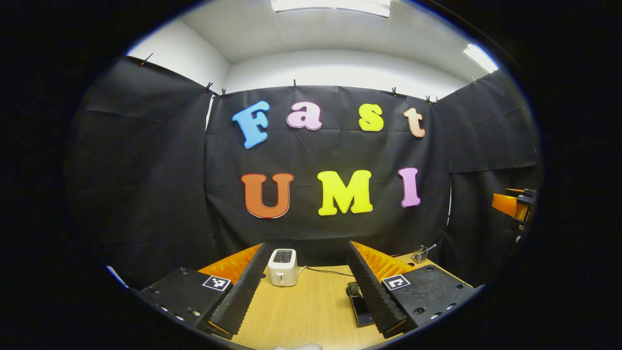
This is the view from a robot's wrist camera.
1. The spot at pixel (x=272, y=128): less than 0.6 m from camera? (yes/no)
No
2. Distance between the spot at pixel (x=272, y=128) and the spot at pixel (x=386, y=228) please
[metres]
1.018 m or so.
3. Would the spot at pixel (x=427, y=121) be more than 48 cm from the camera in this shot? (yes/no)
Yes
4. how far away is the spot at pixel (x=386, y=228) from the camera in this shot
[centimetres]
That's 85.9 cm.
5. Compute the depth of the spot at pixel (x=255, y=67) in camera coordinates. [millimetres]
The spot at pixel (x=255, y=67) sits about 1154 mm away.
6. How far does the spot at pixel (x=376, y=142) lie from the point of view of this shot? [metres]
About 0.935 m from the camera.
